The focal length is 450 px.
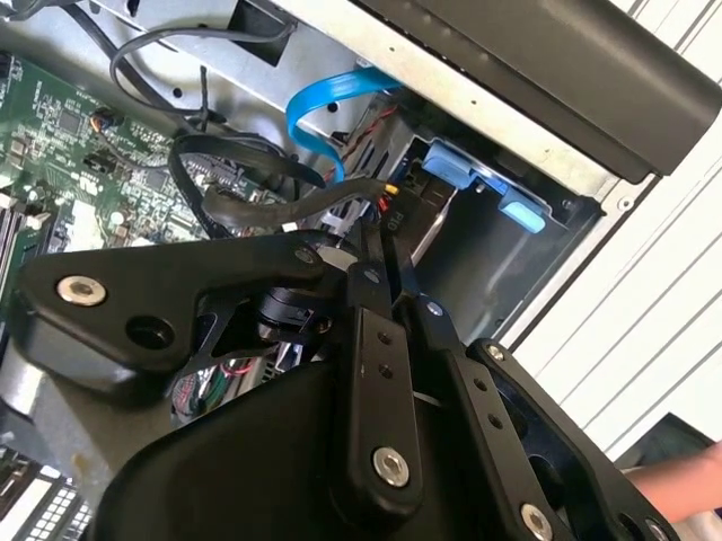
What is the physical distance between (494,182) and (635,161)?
0.046 meters

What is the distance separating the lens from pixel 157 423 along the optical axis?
0.068m

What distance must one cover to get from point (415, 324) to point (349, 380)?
0.148 ft

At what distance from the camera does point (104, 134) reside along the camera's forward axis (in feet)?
0.925

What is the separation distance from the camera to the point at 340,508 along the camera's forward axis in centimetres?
6.3

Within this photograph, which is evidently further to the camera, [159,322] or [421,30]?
[421,30]

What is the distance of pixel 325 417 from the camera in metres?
0.079

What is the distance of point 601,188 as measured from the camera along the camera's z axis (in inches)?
5.65

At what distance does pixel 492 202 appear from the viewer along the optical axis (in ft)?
0.760

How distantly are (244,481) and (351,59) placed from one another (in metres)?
0.177

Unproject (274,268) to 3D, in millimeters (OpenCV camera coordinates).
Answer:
(-19, 0, 102)

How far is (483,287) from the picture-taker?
0.207 meters

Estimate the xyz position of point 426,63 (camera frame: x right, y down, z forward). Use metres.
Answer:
(0.019, -0.059, 0.128)

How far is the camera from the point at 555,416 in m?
0.102

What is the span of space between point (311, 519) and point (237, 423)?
18mm

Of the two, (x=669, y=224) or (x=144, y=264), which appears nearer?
(x=144, y=264)

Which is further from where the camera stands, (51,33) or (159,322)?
(51,33)

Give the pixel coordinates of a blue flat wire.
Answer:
(329,89)
